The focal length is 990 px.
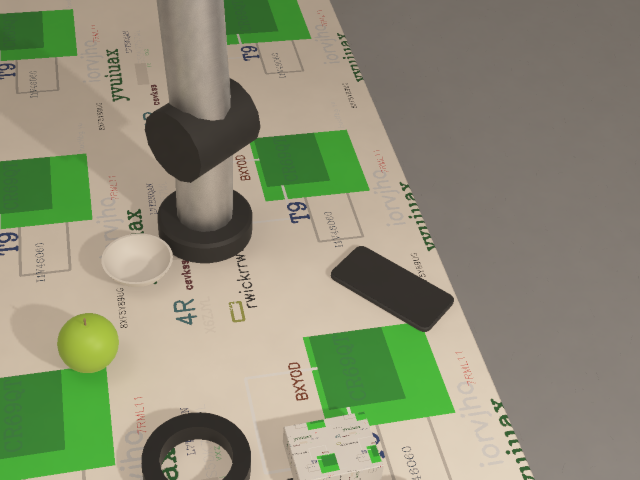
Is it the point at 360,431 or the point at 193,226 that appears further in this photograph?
the point at 193,226

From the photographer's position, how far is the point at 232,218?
1269 millimetres

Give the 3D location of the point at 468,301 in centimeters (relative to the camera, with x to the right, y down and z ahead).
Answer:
(32.5, 13.4, 216.0)

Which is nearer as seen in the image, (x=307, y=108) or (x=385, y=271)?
(x=385, y=271)

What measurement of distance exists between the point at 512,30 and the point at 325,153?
1.699 m

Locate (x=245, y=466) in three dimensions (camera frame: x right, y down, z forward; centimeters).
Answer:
(-7.7, 23.4, 102.3)

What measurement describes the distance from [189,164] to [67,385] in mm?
286

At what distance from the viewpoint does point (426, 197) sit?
2393 millimetres

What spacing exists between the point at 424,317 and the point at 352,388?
139 millimetres

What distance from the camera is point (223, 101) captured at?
3.699ft

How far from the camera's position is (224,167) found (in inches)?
46.80

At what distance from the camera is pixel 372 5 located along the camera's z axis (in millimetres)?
2999

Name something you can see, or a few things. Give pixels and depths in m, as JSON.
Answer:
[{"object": "phone", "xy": [392, 288], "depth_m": 1.236}]

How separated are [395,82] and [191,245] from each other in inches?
62.87

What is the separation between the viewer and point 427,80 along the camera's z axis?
273.9cm

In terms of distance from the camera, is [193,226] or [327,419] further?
[193,226]

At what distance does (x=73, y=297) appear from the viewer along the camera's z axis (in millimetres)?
1203

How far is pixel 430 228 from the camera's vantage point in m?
2.316
